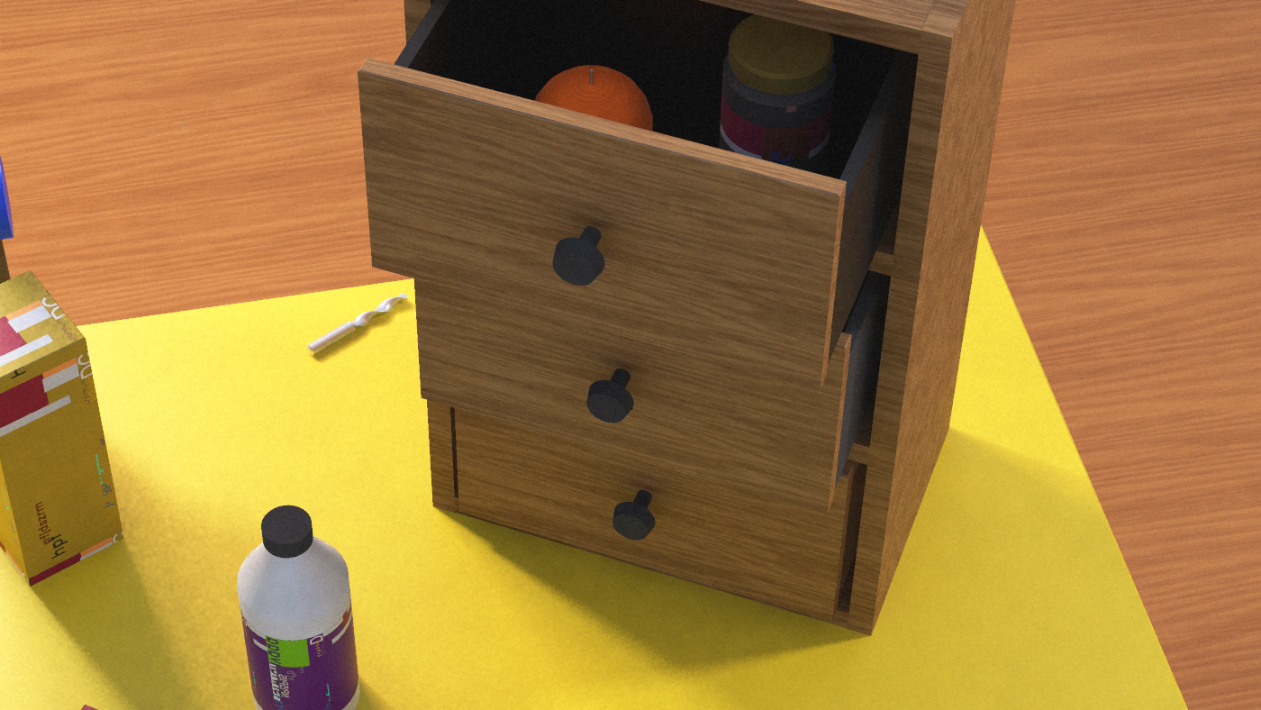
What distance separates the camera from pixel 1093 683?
176.8 centimetres

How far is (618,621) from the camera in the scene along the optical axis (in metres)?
1.795

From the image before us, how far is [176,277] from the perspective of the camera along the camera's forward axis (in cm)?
293.5

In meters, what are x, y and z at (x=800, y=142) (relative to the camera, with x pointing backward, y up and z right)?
(-1.522, 0.118, 0.094)

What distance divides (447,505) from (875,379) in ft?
1.101

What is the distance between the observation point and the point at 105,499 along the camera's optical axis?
1797 millimetres

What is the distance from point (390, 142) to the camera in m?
1.446

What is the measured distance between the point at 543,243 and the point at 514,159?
0.059 m

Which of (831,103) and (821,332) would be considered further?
(831,103)

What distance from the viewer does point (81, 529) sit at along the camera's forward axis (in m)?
1.801

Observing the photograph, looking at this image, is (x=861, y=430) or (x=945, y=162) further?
(x=861, y=430)

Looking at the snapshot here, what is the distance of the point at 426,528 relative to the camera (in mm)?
1845

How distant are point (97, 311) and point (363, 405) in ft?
3.462

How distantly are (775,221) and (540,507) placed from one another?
1.519 feet

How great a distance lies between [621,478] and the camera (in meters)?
1.746

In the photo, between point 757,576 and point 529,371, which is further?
point 757,576

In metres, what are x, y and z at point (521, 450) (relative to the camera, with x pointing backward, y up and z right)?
(-1.761, -0.061, -0.070)

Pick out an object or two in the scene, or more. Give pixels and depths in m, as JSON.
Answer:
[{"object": "bottle", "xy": [297, 618], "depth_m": 1.641}]
